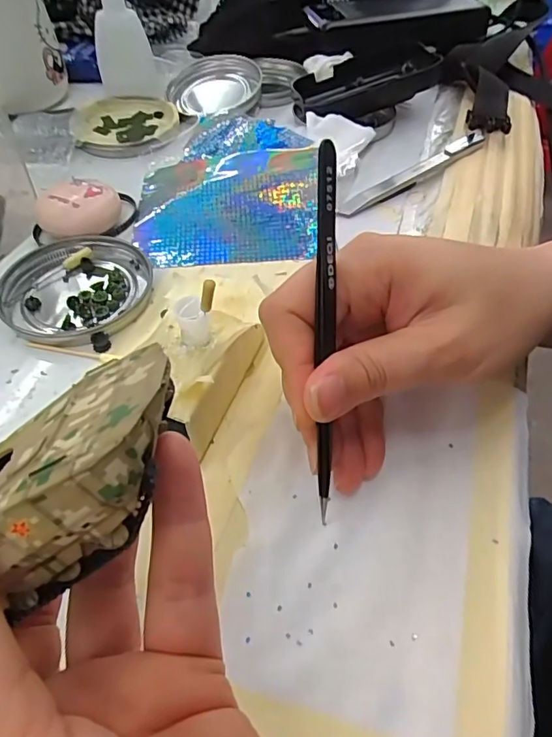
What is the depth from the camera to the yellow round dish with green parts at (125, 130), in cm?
39.4
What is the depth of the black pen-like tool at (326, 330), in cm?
18.0
